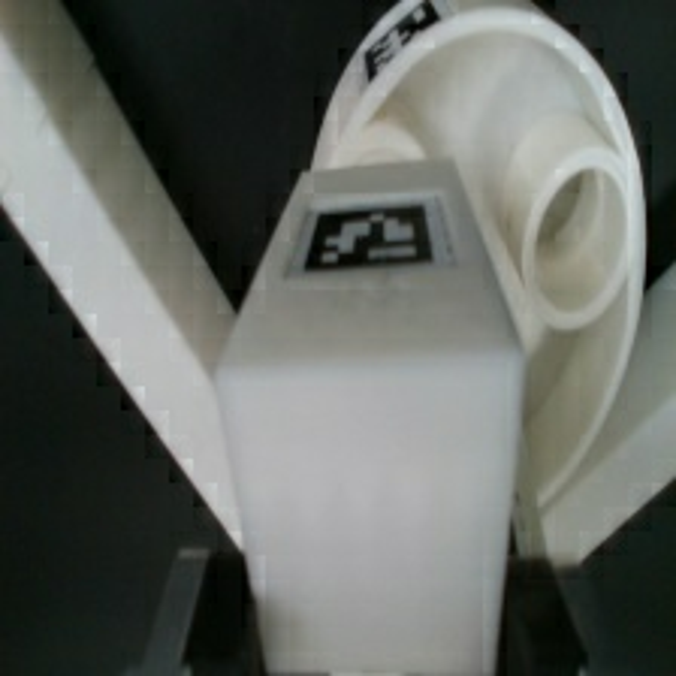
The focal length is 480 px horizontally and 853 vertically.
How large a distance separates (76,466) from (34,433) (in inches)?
0.66

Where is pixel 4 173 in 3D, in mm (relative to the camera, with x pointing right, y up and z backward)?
(-90, 24, -127)

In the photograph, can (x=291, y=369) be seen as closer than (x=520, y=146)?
Yes

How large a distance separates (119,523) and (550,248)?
0.181 metres

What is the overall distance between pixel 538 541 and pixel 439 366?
0.087 metres

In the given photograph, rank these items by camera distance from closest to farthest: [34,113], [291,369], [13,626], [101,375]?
[291,369]
[34,113]
[101,375]
[13,626]

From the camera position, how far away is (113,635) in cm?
22.2

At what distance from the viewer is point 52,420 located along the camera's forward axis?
18.7 centimetres

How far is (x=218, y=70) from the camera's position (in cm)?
15.2

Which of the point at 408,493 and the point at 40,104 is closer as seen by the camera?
the point at 408,493

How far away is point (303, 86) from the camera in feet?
0.506

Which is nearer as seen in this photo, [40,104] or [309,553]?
[309,553]

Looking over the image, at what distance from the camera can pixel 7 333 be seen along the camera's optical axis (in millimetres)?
175

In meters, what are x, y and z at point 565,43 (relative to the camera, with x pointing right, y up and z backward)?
(0.059, 0.043, -0.127)

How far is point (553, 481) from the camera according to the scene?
166mm

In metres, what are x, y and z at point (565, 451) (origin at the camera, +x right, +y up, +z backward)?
(0.078, -0.023, -0.167)

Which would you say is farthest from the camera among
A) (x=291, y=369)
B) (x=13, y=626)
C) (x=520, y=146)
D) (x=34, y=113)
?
(x=13, y=626)

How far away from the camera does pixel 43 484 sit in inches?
7.69

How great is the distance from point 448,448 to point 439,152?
0.327 feet

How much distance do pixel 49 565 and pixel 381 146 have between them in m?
0.180

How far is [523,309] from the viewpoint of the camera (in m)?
0.168

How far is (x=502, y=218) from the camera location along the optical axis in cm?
15.7

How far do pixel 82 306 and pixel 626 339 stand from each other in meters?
0.164
